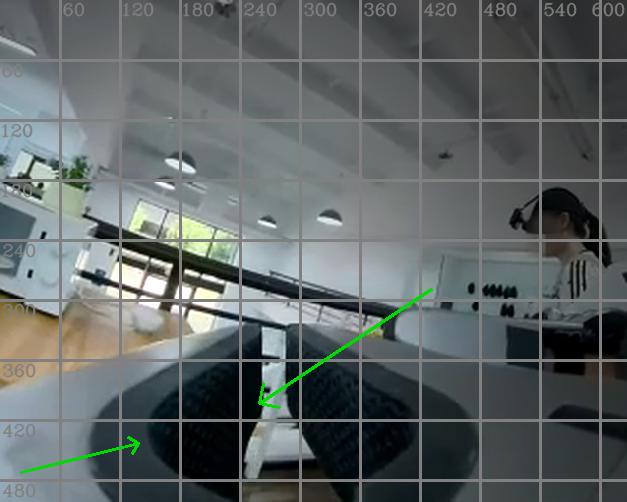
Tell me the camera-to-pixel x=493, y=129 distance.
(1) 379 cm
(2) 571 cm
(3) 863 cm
1
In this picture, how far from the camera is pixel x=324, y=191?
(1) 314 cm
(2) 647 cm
2
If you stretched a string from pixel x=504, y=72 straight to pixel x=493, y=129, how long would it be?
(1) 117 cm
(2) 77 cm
1
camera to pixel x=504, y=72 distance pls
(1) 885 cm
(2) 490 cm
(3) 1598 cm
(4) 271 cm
4
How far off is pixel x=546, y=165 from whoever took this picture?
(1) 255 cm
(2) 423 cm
2
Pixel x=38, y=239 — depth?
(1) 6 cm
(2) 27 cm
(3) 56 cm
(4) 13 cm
3
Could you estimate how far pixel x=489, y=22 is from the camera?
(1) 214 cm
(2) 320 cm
1
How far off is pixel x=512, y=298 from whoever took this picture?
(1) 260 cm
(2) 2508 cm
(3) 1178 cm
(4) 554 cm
4
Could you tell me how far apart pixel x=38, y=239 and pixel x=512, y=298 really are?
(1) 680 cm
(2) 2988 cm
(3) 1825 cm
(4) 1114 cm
1
